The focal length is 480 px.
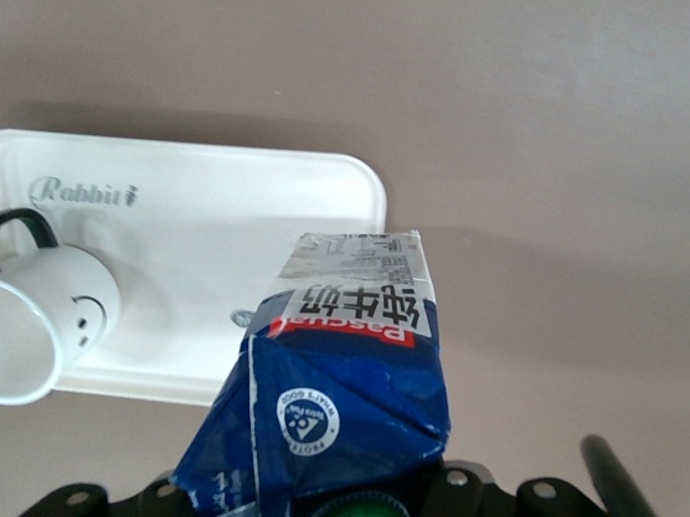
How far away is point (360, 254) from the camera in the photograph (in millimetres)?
255

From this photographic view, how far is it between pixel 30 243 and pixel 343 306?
324 mm

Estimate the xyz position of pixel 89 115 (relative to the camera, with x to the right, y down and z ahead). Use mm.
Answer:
(-186, -105, 358)

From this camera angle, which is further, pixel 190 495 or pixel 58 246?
pixel 58 246

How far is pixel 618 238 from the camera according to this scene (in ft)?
1.14

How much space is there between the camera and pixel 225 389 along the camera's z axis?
0.13 metres

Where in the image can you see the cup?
(35, 321)

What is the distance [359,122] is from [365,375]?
25.0 centimetres

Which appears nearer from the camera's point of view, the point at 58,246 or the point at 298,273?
the point at 298,273

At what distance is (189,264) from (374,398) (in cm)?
29.2

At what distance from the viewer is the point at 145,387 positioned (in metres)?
0.42

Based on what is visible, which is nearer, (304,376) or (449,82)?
(304,376)

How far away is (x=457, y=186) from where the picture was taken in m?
0.35

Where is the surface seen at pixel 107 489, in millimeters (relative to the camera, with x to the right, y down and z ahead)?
(-230, 224, 470)

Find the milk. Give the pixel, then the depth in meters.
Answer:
(339, 384), 0.124 meters

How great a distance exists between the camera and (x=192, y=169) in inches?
14.11

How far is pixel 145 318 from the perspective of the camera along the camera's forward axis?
403 mm

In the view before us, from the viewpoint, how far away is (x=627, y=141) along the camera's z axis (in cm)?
32.6

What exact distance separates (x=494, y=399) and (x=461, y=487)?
315 mm
